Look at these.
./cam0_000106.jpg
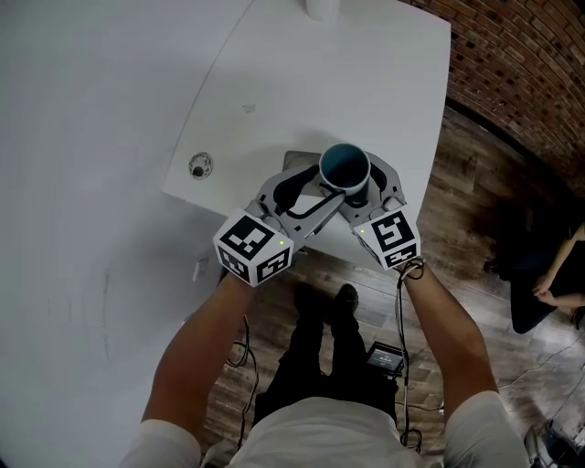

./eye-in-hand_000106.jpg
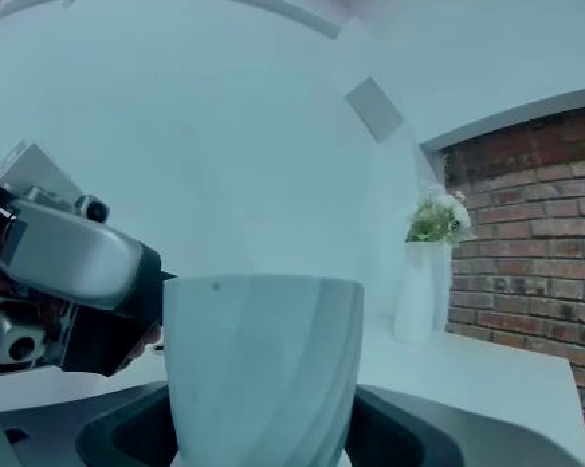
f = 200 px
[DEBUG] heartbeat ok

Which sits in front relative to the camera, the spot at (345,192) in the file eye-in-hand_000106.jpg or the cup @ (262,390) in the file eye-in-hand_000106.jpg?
cup @ (262,390) in the file eye-in-hand_000106.jpg

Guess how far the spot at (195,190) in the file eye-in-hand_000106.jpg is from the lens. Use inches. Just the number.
18

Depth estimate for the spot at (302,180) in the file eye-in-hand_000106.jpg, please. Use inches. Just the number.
24

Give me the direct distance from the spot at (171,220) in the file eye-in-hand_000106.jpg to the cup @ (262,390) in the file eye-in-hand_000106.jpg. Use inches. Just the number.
19

